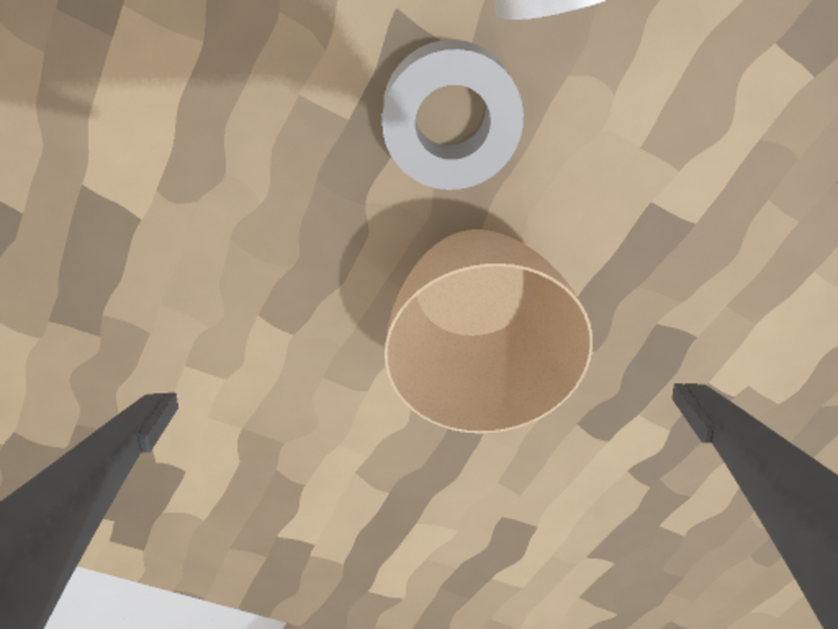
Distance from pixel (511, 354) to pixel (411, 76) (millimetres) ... 148
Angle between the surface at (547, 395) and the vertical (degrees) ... 5
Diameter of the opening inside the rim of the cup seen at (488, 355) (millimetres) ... 88
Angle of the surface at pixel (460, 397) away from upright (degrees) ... 10
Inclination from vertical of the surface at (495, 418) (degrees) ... 4
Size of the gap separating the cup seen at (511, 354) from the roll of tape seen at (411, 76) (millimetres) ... 22
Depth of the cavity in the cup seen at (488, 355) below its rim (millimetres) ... 59
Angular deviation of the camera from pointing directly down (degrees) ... 33
